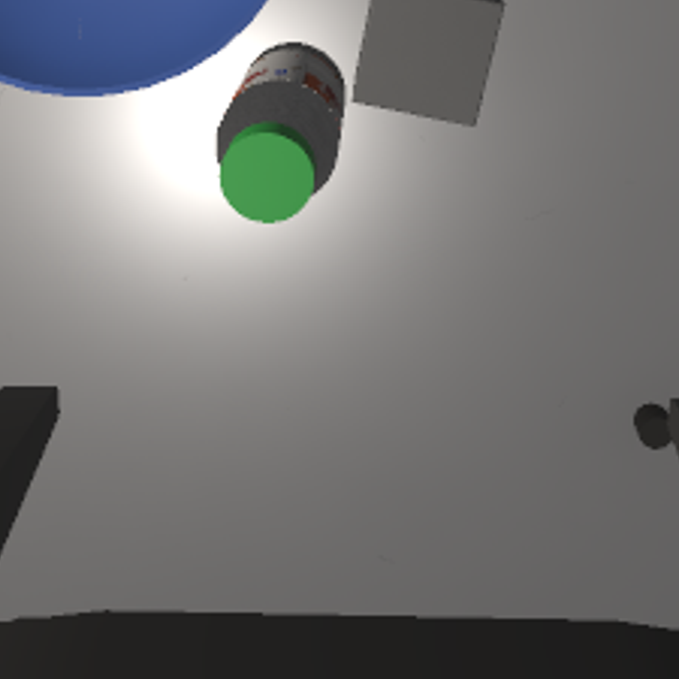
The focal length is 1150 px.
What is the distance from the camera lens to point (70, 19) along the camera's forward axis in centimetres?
44.2

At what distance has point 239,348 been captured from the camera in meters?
0.516

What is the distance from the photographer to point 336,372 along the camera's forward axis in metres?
0.520

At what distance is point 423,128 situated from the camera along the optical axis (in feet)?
1.540
